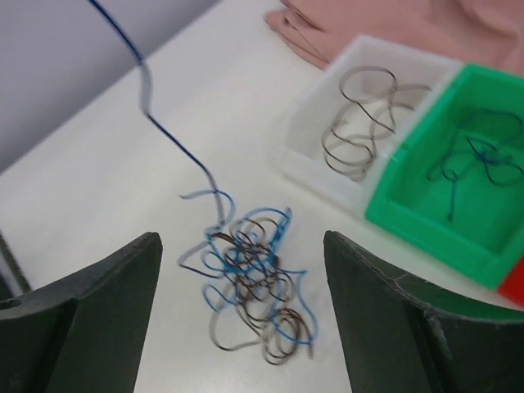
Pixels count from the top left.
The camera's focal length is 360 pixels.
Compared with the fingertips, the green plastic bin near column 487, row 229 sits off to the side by 233 millimeters to the right.
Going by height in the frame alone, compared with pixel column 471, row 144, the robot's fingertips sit lower.
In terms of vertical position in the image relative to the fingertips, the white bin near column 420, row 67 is further up.
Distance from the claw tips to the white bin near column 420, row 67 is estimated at 335 millimeters.
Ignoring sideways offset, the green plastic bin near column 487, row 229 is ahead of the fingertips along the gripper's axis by 106 millimeters.
